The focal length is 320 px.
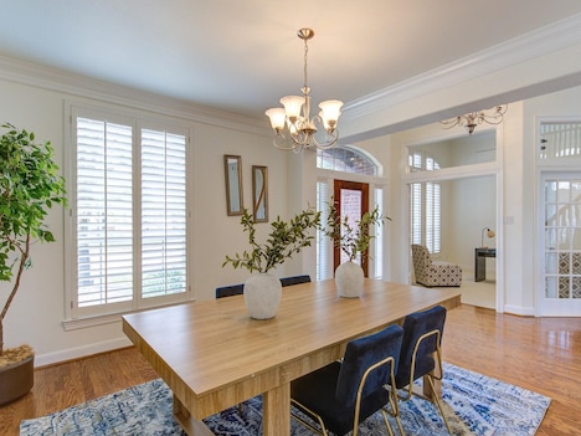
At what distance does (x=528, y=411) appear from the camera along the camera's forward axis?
2.12m

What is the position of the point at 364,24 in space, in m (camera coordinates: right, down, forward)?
(0.51, -1.31, 2.18)

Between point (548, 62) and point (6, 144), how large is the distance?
3882 millimetres

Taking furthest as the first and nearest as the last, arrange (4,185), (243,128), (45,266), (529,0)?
(243,128) → (45,266) → (4,185) → (529,0)

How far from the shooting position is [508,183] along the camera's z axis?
4346 mm

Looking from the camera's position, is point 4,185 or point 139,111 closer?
point 4,185

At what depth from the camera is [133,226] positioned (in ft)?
11.2

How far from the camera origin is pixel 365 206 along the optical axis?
5.59 metres

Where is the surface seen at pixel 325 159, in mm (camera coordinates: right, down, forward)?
(577, -920, 5084)

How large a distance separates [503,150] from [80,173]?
16.9ft

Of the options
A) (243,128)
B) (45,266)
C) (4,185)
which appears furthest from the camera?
(243,128)

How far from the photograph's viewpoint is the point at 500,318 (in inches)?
162

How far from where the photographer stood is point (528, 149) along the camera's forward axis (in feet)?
13.7

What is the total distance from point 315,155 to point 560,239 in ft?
11.6

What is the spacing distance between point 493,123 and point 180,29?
3.98m

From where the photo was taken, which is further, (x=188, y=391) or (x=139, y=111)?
(x=139, y=111)

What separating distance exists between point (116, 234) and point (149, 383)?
1.45 metres

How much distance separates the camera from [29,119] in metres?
3.01

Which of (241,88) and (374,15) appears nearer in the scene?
(374,15)

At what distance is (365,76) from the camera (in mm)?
2958

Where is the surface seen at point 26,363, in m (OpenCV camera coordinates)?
(-1.97, 1.09, 2.55)

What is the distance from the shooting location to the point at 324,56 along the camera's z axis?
2621 mm

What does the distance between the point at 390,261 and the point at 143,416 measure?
4.66 m
